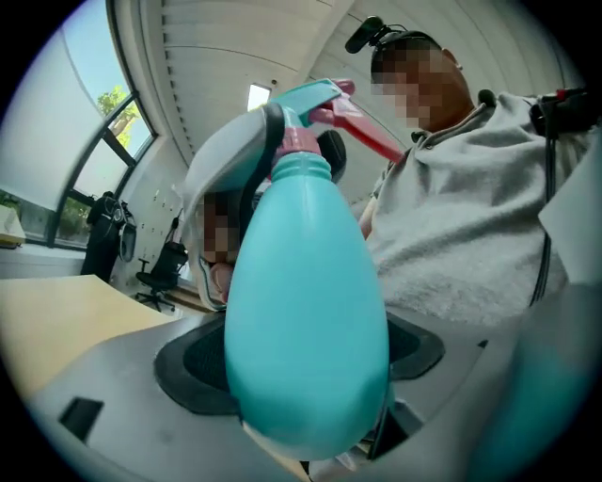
Prompt: Between pixel (321, 126) and pixel (356, 184), which is nearer the lens?
Response: pixel (321, 126)

Prompt: Pixel (356, 184) and pixel (373, 180): distance in feet? Digits only.
Response: 1.1

Prompt: Is pixel (183, 168) farther from the camera than pixel (356, 167), or is it the other way around?
Response: pixel (183, 168)

Prompt: From the camera, how far is pixel (184, 288) in feet? Digits only.
Response: 7.6

Prompt: Determine the distance from pixel (184, 288) to pixel (178, 204). I need it in feet. Digits only.
Response: 5.6

Prompt: What's the range from the camera to pixel (373, 180) in feet? Digits only.
Response: 7.5

Prompt: Looking at this photo, what's the depth of pixel (178, 204) in feet? Digits only.
Response: 7.5

